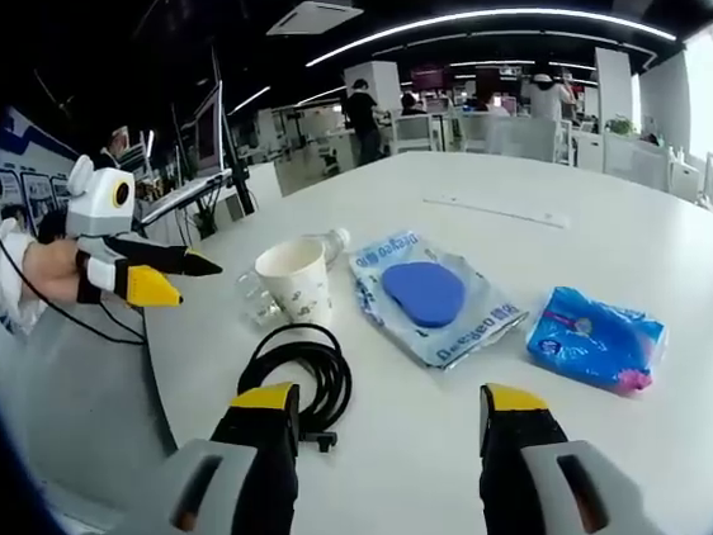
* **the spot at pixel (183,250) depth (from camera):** 24.6 centimeters.
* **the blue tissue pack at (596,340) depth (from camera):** 15.7 centimeters.
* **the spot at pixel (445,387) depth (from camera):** 18.5 centimeters.
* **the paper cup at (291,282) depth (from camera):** 22.9 centimeters.
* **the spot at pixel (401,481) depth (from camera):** 13.1 centimeters.
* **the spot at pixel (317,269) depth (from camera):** 23.7 centimeters.
